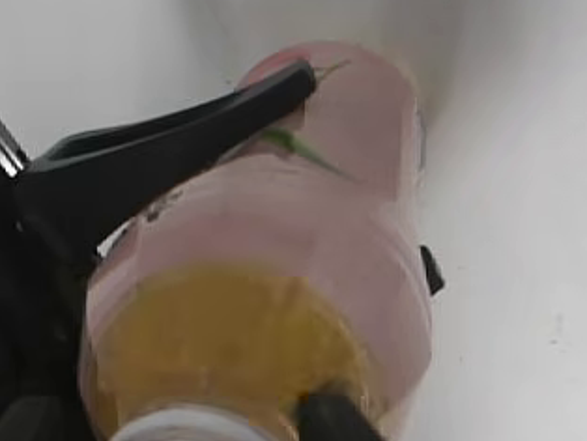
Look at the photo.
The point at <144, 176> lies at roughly 220 mm from the camera.
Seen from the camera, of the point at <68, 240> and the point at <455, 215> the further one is the point at <455, 215>.
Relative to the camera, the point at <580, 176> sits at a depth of 308 mm.
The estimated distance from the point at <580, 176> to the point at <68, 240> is 172 mm.
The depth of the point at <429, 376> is 349 mm.
